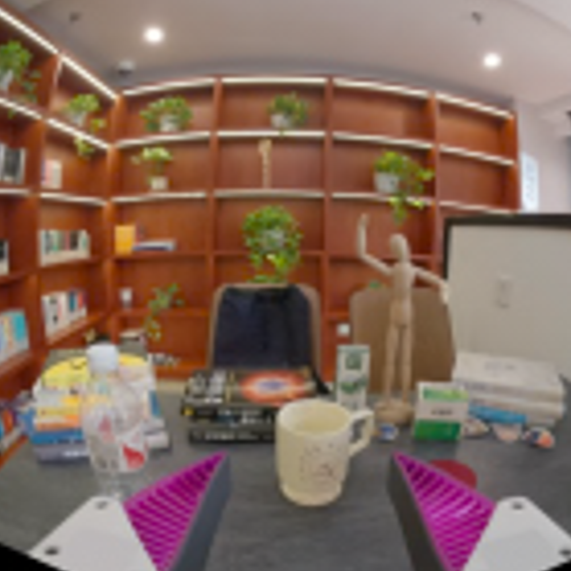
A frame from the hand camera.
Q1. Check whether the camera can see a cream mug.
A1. yes

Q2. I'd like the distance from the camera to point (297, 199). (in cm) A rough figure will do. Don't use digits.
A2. two hundred fifty-six centimetres

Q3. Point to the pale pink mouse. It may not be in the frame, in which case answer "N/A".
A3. N/A

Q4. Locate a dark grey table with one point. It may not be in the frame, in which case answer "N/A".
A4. (297, 556)

